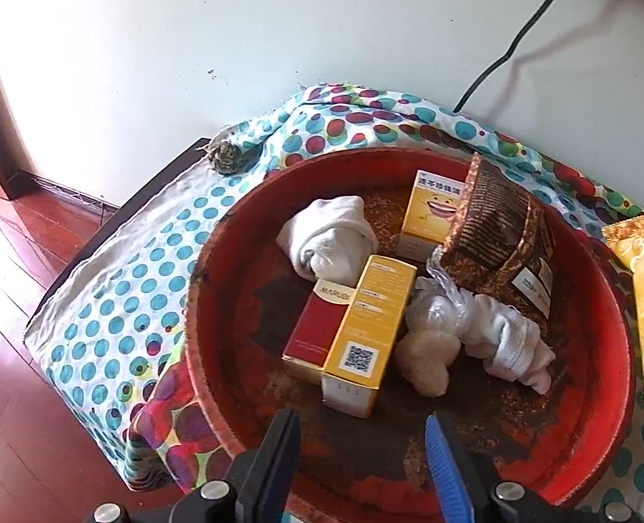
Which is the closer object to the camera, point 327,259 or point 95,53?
point 327,259

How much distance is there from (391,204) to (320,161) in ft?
0.256

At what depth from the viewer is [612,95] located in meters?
0.318

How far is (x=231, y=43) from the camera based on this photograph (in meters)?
0.530

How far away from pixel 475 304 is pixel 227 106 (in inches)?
22.94

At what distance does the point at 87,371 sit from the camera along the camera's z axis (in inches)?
15.12

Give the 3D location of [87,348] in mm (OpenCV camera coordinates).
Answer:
(-307, 97, 404)

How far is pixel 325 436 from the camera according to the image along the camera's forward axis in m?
0.208

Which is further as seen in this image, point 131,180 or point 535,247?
point 131,180

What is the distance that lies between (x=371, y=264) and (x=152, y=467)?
269mm

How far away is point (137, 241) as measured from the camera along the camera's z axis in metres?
0.522

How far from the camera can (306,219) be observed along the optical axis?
0.905ft

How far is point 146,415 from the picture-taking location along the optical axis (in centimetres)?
21.6

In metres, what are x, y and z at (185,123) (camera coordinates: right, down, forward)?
(-0.284, -0.293, 0.703)

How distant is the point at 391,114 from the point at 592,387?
0.350 meters

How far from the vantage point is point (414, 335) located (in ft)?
0.702

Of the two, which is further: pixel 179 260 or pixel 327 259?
pixel 179 260

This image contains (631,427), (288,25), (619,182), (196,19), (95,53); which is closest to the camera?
(631,427)

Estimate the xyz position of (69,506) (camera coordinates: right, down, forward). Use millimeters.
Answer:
(-669, 569, 628)

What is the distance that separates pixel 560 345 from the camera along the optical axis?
248 mm

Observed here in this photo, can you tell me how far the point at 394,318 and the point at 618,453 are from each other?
210mm

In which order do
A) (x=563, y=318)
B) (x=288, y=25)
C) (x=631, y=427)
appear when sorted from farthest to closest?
(x=288, y=25) > (x=563, y=318) > (x=631, y=427)

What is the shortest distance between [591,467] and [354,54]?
52.9cm
